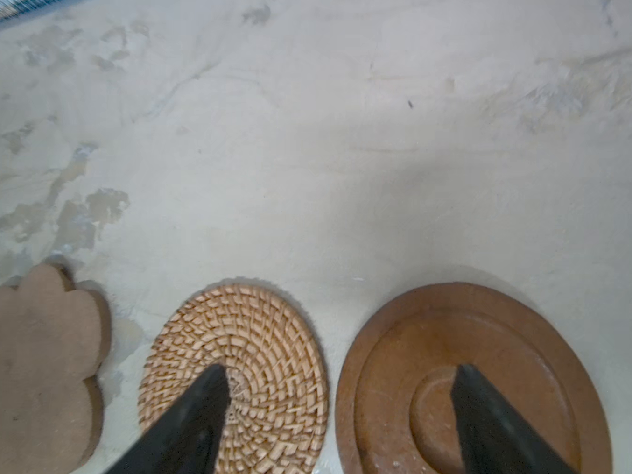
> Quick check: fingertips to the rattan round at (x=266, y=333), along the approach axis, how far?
59 millimeters
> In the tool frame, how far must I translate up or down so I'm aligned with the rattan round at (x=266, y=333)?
Down: 43 millimeters
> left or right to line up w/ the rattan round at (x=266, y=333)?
Left
